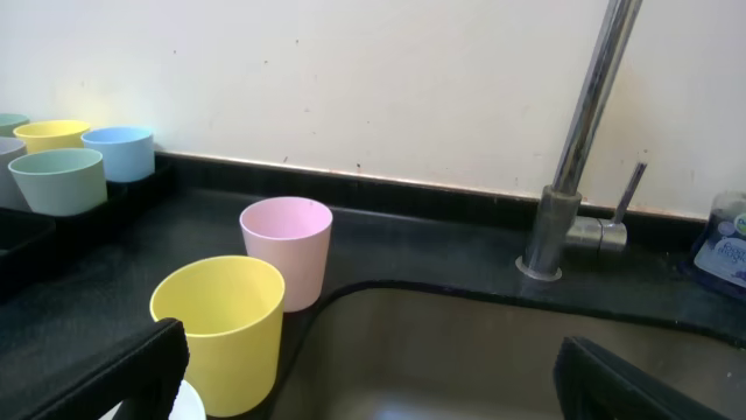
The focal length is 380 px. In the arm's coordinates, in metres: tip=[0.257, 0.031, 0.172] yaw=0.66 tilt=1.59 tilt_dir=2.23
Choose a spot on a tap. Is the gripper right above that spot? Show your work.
Tap: at (583, 140)
Spot straight below the gripper: below the image
Error right in the image: about 0.187 m
Error up in the image: about 0.265 m
Image right, in the arm's axes = (cos(yaw), sin(yaw)) = (cos(0.66), sin(0.66)) = (0.790, 0.613)
Image up, in the arm's axes = (-sin(yaw), cos(yaw)) = (-0.613, 0.790)
Move = error right * image right + error up * image up = 0.187 * (0.790, 0.613) + 0.265 * (-0.613, 0.790) = (-0.015, 0.324) m
New position = tip + move = (0.257, 0.031) + (-0.015, 0.324) = (0.242, 0.355) m
Distance to move = sqrt((-0.015)^2 + 0.324^2) = 0.324 m
Lined up (within 0.02 m)? 0.324 >= 0.02, so no
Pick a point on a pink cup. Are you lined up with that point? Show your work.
Pink cup: at (288, 250)
Spot straight below the gripper: below the image
Error right in the image: about -0.063 m
Error up in the image: about 0.177 m
Image right, in the arm's axes = (cos(yaw), sin(yaw)) = (cos(0.66), sin(0.66)) = (0.790, 0.613)
Image up, in the arm's axes = (-sin(yaw), cos(yaw)) = (-0.613, 0.790)
Move = error right * image right + error up * image up = -0.063 * (0.790, 0.613) + 0.177 * (-0.613, 0.790) = (-0.158, 0.101) m
New position = tip + move = (0.257, 0.031) + (-0.158, 0.101) = (0.099, 0.132) m
Distance to move = sqrt((-0.158)^2 + 0.101^2) = 0.188 m
Lined up (within 0.02 m)? 0.188 >= 0.02, so no
